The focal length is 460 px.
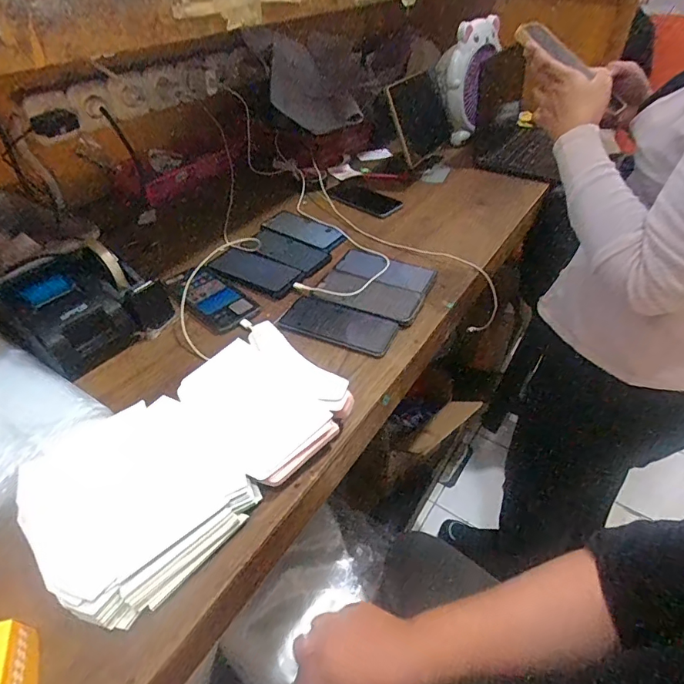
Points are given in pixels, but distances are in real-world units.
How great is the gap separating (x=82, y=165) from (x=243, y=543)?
76.8 cm

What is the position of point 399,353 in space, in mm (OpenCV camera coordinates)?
(78, 16, 622)

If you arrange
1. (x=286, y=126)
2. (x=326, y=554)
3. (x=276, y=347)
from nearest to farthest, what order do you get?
(x=276, y=347) → (x=326, y=554) → (x=286, y=126)

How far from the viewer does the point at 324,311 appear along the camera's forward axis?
674mm

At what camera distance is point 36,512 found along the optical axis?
1.404 feet

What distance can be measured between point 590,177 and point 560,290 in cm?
19.8

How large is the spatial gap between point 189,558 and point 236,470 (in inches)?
3.59

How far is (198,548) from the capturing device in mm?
414

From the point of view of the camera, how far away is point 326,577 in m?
0.80

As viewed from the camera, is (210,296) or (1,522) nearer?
(1,522)

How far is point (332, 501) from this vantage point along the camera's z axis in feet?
2.98

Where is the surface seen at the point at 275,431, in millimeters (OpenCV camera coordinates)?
(-73, 98, 500)

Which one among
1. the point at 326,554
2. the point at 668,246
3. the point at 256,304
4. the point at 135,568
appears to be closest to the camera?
the point at 135,568

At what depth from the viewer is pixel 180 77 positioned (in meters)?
0.84

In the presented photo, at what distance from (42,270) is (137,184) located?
13.84 inches

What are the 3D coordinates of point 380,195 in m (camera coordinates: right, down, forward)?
(0.083, -0.313, 0.974)

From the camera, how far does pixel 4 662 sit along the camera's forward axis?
32.7 centimetres

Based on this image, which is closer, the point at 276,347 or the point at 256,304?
the point at 276,347

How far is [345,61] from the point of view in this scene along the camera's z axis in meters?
1.08

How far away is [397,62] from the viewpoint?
1065 millimetres

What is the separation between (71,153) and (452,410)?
2.942 ft

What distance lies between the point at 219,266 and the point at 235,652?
24.46 inches

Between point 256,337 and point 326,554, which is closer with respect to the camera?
point 256,337
